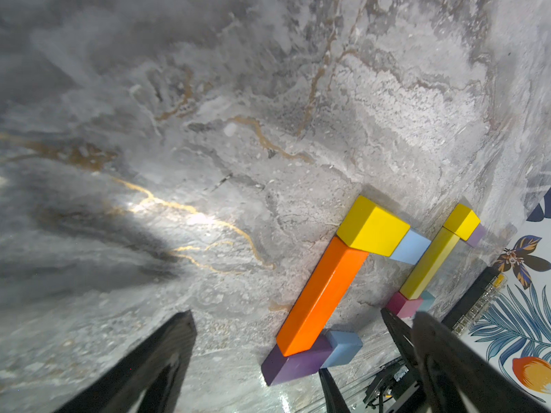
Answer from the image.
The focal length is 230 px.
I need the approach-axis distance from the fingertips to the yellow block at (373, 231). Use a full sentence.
In the gripper's forward direction, the gap from the tips to the yellow block at (373, 231) measures 64 millimetres.
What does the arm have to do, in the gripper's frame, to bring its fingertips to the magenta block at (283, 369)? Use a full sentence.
To touch the magenta block at (283, 369), the robot must shift its gripper 14 millimetres left, 99 millimetres down and 38 millimetres forward.
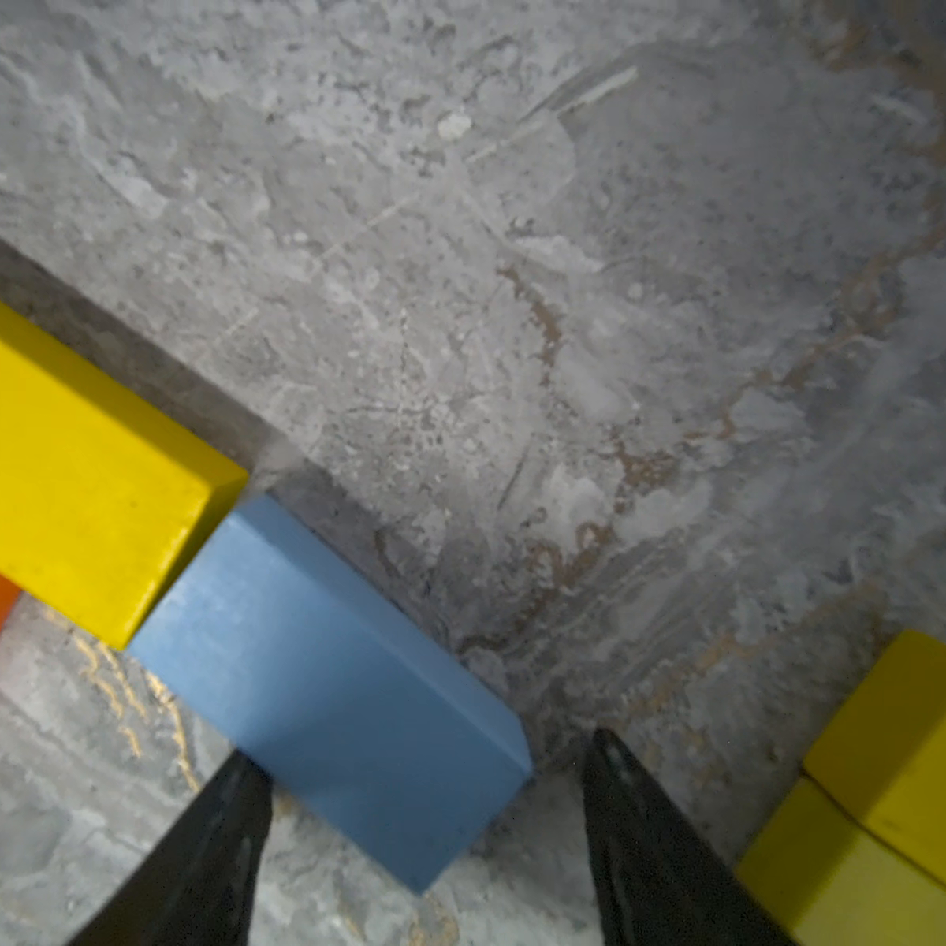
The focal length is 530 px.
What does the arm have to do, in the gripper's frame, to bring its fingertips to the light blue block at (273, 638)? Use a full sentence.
To touch the light blue block at (273, 638), the robot must shift its gripper 25 millimetres left, 29 millimetres up and 1 millimetre back.
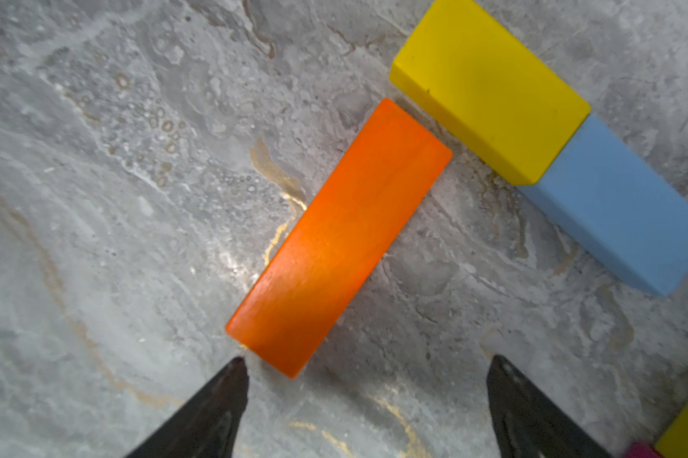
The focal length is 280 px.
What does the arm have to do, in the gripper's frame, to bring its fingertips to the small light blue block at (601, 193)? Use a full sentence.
To touch the small light blue block at (601, 193), the robot must shift its gripper 77 millimetres right, 53 millimetres up and 24 millimetres forward.
